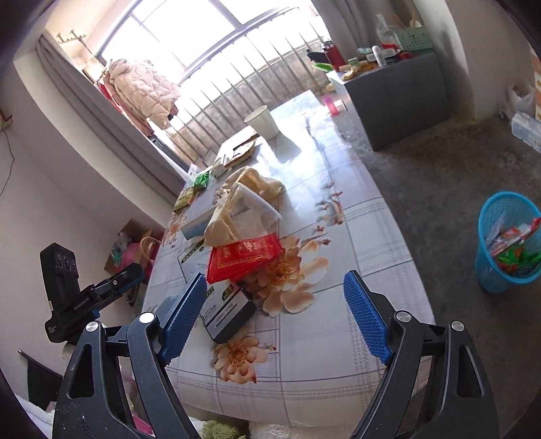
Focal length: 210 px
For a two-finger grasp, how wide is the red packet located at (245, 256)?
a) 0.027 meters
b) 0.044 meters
b
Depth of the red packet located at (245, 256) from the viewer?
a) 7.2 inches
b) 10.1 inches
b
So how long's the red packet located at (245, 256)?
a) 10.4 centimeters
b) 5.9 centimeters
a
